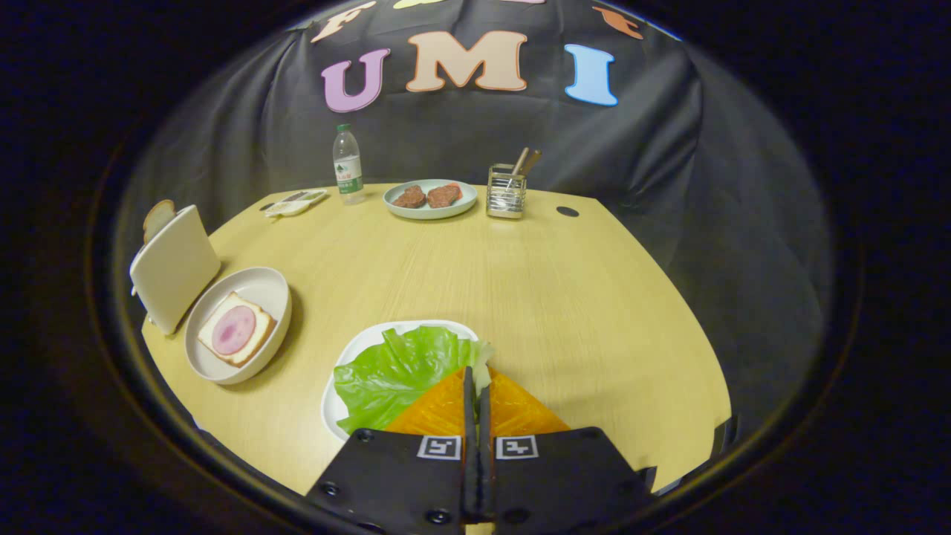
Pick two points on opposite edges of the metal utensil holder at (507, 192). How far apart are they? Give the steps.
Physical size ≈ 7.8 cm
Edge pixels: (486, 189), (526, 192)
Size in pixels = sqrt((526 - 486)^2 + (192 - 189)^2) = 40 px
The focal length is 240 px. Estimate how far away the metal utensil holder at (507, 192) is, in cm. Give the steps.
Depth = focal length * physical size / size in pixels = 240 * 7.8 / 40 = 46.8 cm
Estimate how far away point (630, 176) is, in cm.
63.2
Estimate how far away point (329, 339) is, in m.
0.23
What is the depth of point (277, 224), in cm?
47.2
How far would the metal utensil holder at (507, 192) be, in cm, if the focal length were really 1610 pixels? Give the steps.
Depth = focal length * physical size / size in pixels = 1610 * 7.8 / 40 = 313.9 cm
